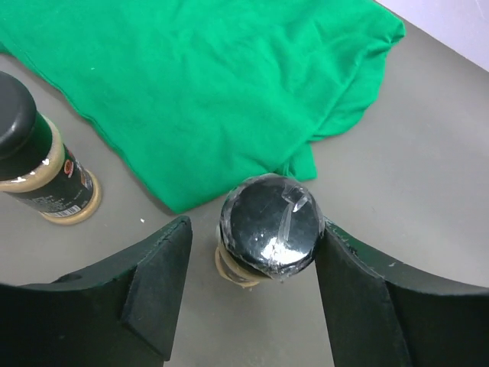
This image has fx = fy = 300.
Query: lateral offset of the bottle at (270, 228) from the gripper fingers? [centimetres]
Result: 0.8 cm to the right
